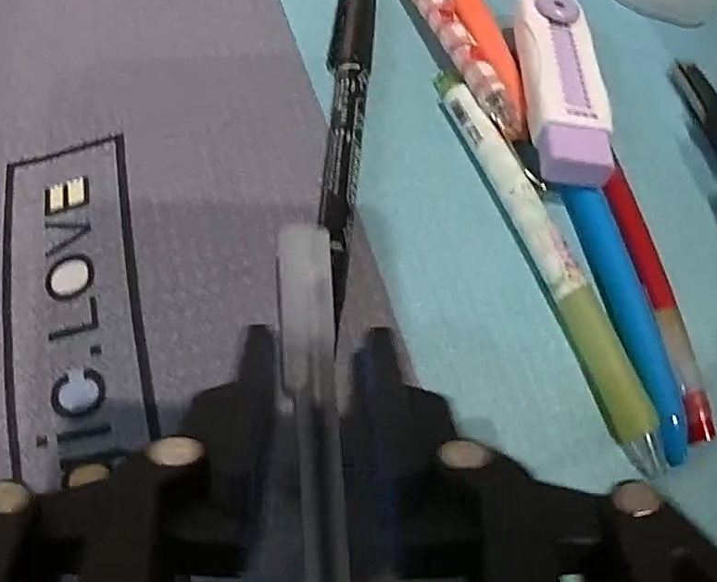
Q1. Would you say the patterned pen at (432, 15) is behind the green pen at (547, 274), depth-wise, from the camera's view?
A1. Yes.

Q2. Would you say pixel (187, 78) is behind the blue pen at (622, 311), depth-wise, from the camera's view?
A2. Yes.

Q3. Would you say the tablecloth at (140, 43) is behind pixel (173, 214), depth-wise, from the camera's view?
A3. Yes.

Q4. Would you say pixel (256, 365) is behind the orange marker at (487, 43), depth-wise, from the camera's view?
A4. No.

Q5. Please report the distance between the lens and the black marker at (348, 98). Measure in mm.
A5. Approximately 162 mm.

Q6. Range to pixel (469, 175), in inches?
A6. Approximately 6.4 in.

